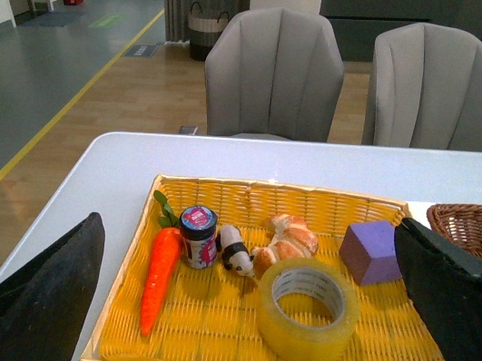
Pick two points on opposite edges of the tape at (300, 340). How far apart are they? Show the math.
Real size ≈ 11.1 cm
Opposite edges: (257, 311), (359, 311)
Size in pixels = 359 - 257 = 102 px
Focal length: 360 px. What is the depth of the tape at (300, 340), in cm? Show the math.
Distance = focal length * real size / size in pixels = 360 * 11.1 / 102 = 39.2 cm
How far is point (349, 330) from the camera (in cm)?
37.3
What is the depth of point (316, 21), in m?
1.00
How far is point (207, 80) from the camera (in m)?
1.07
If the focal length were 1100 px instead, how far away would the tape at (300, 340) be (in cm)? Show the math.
Distance = focal length * real size / size in pixels = 1100 * 11.1 / 102 = 119.7 cm
